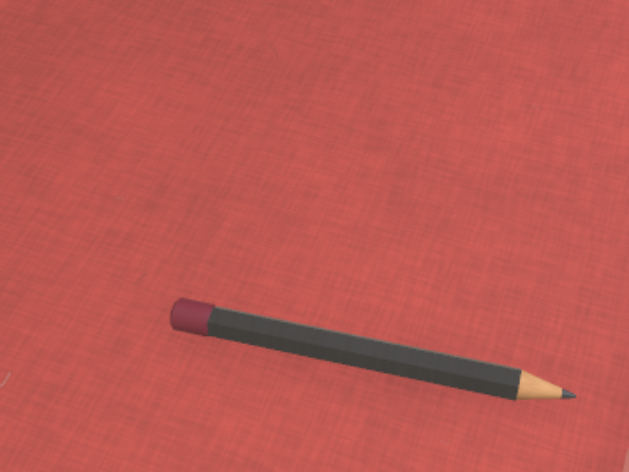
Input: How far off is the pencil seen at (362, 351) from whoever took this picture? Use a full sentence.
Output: The image puts the pencil seen at (362, 351) at a depth of 24.2 cm.
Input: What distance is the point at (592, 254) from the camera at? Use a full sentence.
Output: The camera's distance to the point at (592, 254) comes out to 26.2 cm.
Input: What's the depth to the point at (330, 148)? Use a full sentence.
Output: Relative to the camera, the point at (330, 148) sits at a depth of 29.7 cm.
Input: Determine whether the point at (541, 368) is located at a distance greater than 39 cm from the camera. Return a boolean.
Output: False
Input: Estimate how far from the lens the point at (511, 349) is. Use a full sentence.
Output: The camera depth at the point at (511, 349) is 24.8 cm.
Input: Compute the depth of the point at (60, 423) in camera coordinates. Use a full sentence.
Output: The camera's distance to the point at (60, 423) comes out to 25.1 cm.
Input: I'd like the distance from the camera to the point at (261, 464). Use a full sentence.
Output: The point at (261, 464) is at a depth of 23.8 cm.
